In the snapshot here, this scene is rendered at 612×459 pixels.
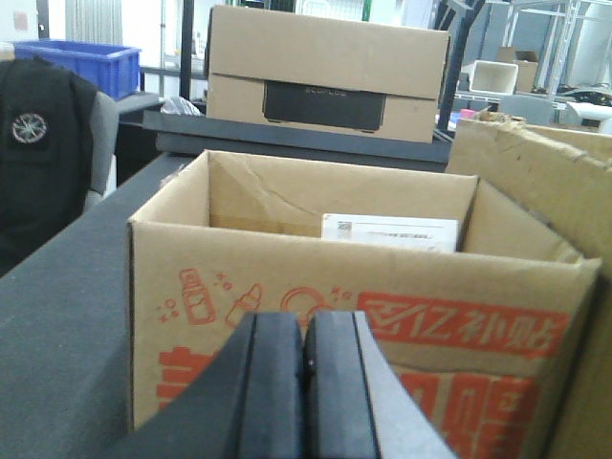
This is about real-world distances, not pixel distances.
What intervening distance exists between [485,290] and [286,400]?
0.508ft

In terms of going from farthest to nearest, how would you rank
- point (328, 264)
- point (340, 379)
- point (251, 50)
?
1. point (251, 50)
2. point (328, 264)
3. point (340, 379)

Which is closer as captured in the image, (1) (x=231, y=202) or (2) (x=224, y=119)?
(1) (x=231, y=202)

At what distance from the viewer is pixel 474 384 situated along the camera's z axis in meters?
0.221

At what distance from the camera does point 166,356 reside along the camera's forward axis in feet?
0.710

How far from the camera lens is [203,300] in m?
0.207

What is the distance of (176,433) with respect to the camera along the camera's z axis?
0.216ft

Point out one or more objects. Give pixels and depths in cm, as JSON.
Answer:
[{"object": "black label", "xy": [324, 107], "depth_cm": 93.5}, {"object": "blue bin", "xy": [76, 62], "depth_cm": 127.6}, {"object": "black chair", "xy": [38, 154], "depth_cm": 95.4}, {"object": "open red-printed carton", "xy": [460, 287], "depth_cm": 20.5}]

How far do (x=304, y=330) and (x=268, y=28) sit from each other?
779mm

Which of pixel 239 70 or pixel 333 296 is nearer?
pixel 333 296

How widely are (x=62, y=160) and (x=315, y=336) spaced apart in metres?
1.011

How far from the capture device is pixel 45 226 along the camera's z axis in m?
0.953

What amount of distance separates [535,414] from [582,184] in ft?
0.372

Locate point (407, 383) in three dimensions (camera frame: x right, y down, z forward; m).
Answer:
(0.052, 0.081, 0.221)

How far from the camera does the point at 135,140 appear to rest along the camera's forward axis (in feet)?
3.966

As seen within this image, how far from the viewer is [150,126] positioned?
0.899 meters

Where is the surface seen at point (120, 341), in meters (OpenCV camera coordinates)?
(-0.135, 0.104, 0.372)

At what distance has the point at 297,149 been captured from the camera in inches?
36.18
